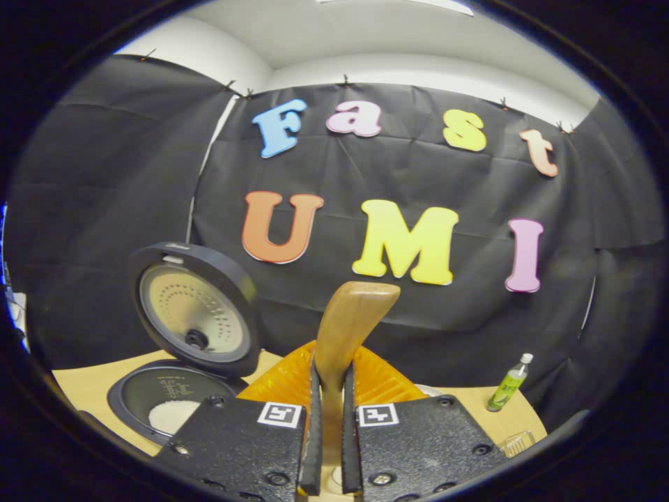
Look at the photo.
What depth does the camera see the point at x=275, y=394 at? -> 7.4 cm
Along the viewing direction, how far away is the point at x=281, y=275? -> 77.2 cm
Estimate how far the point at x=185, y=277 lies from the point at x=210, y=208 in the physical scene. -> 71.3 cm
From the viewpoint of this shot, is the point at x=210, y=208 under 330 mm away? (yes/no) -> no
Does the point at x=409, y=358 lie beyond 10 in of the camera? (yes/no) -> yes
